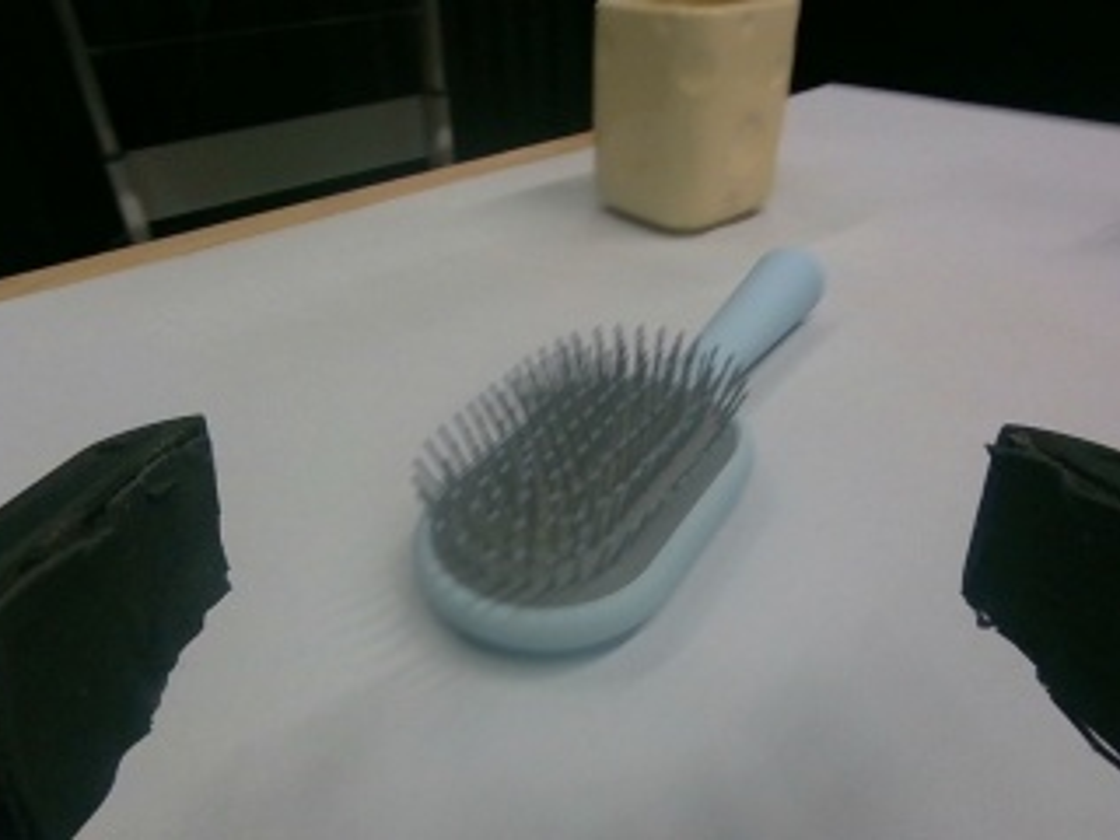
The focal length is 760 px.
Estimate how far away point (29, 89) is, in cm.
145.4
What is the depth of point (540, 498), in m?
0.193
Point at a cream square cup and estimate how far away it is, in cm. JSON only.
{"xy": [694, 106], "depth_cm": 37.2}
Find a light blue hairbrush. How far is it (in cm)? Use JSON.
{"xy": [603, 488], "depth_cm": 19.4}
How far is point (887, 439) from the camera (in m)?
0.260
